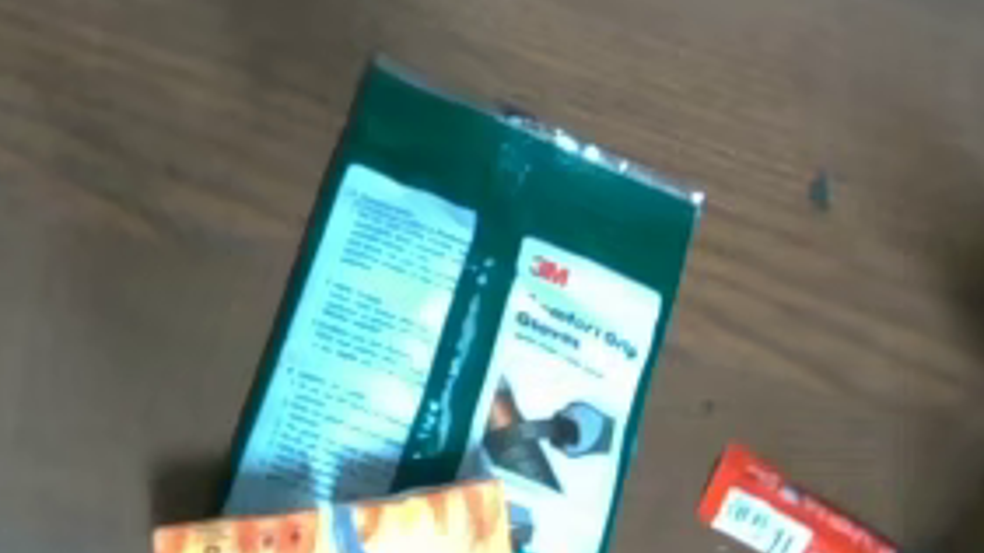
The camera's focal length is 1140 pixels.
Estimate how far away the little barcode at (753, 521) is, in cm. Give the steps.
True size ≈ 3.7 cm
Endpoints: (721, 504), (804, 549)
Size in pixels = √((804 − 721)² + (549 − 504)²) = 94 px
Distance from the camera = focal length × true size / size in pixels = 1140 × 3.7 / 94 = 44.9 cm
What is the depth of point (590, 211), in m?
0.438
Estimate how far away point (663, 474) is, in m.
0.421
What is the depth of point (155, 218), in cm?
40.0
